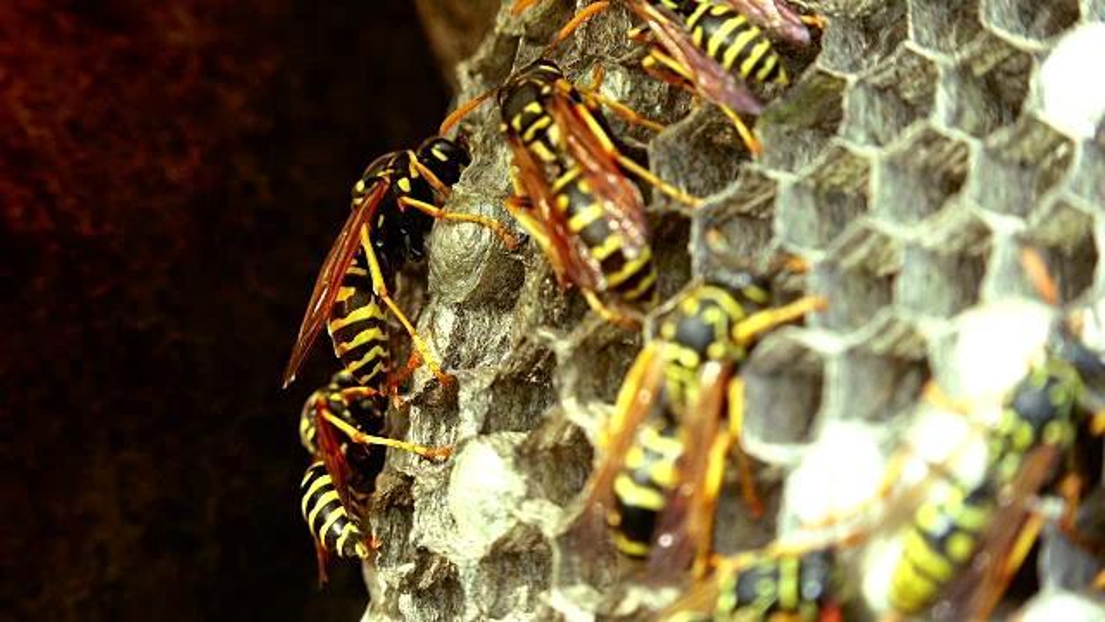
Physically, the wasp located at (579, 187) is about 1.5 centimetres in length.
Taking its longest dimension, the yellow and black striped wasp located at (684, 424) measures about 1.5 centimetres.
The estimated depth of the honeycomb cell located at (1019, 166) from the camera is 8.4 centimetres.
